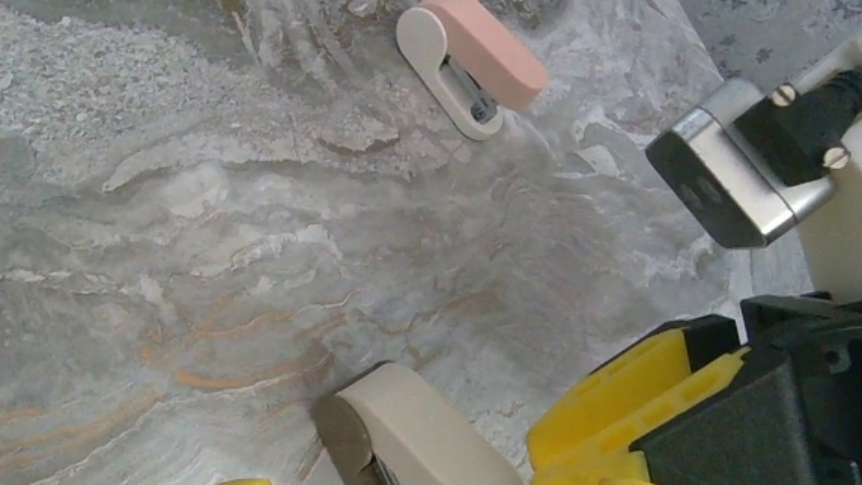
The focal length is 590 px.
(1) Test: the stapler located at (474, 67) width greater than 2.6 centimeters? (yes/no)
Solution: yes
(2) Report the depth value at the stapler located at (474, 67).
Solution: about 25.5 centimeters
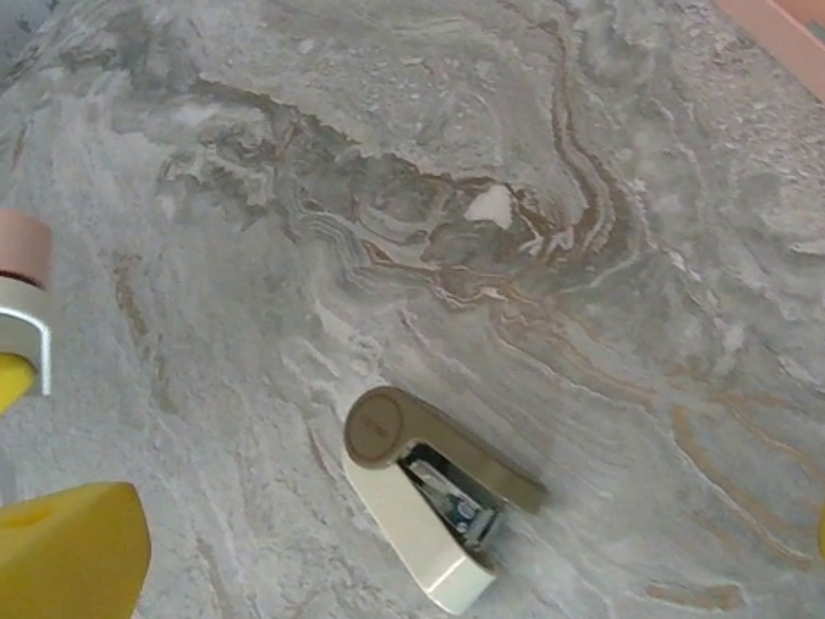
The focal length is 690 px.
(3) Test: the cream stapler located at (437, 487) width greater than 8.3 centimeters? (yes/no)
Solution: no
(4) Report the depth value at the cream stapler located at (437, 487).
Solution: about 20.2 centimeters
